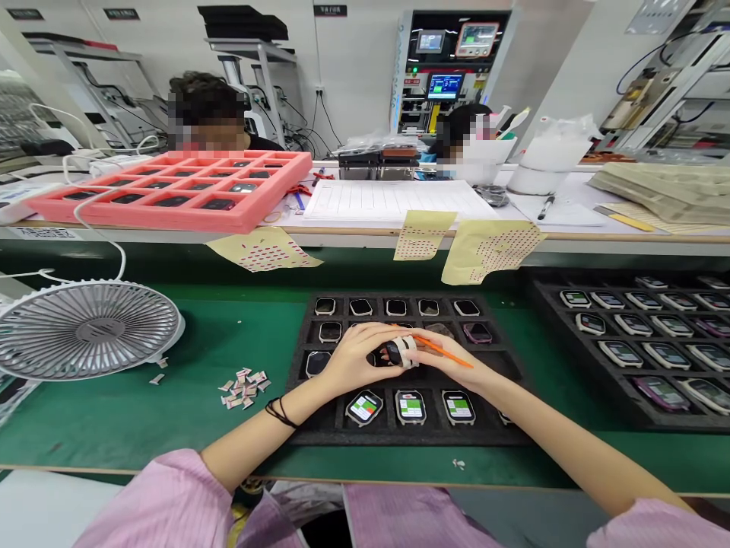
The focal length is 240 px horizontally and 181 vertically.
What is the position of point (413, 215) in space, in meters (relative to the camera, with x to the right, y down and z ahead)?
(0.063, -0.100, 0.317)

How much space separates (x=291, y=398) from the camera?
11.62 inches

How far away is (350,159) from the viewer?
0.486 m

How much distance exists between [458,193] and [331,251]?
399mm

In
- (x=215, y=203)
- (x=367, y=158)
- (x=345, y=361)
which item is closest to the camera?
(x=345, y=361)

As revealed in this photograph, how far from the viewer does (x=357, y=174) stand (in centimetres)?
58.1

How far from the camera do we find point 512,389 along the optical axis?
0.277 meters

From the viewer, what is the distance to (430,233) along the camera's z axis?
35.5cm

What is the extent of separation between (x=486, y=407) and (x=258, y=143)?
1.385 meters

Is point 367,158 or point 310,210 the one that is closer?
point 310,210

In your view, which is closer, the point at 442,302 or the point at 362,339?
the point at 362,339

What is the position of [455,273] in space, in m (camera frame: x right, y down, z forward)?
(0.161, -0.002, 0.435)

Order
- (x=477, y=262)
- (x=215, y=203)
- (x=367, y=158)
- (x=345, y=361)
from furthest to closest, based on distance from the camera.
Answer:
1. (x=367, y=158)
2. (x=477, y=262)
3. (x=215, y=203)
4. (x=345, y=361)

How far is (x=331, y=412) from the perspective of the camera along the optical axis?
12.52 inches

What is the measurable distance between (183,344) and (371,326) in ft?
1.207

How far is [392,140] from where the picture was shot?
46.5cm

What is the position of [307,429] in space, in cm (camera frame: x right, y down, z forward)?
(-7.2, 25.8, 29.8)

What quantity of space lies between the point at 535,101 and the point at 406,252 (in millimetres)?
3070

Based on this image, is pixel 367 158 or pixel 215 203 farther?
pixel 367 158

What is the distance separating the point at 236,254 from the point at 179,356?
10.21 inches

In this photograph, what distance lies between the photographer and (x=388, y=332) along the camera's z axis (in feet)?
1.027

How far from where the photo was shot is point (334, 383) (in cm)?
29.5

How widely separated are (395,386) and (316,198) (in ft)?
1.362
